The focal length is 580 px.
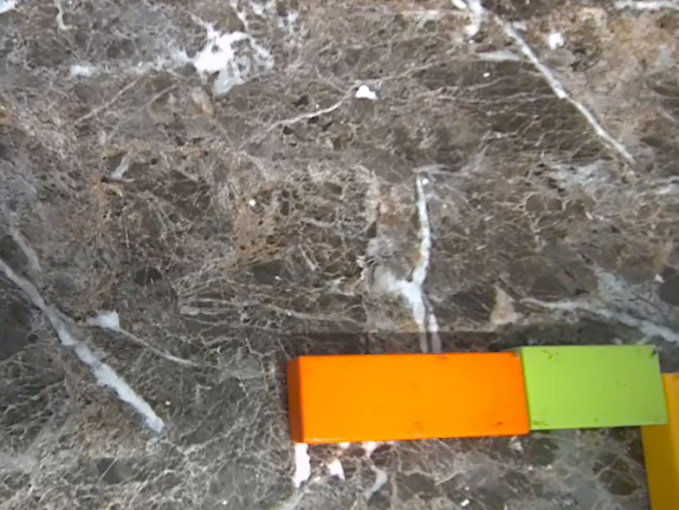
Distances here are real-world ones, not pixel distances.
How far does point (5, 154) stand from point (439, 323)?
7.07 inches

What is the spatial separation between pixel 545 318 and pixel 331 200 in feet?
0.33

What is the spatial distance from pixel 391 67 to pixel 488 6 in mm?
60

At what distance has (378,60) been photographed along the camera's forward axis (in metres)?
0.27

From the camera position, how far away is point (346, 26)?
0.27 meters

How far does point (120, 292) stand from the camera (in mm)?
202

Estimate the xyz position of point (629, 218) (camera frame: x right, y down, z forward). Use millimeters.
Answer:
(121, -13, 302)

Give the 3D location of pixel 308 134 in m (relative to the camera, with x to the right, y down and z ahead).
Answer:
(-0.015, -0.046, 0.250)

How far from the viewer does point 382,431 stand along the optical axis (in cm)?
21.3

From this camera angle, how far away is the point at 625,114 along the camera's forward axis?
1.042 ft

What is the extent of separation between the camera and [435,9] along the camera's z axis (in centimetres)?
29.2

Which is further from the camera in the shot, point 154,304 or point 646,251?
point 646,251

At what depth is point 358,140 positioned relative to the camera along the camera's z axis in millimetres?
259

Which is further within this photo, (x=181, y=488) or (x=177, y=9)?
(x=177, y=9)

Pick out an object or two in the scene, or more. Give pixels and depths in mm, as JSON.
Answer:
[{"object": "pale yellow-green bar", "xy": [592, 388], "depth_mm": 252}]

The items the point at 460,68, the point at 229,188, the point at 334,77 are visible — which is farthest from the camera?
the point at 460,68

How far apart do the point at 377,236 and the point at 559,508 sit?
0.12 m

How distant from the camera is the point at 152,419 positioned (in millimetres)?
194
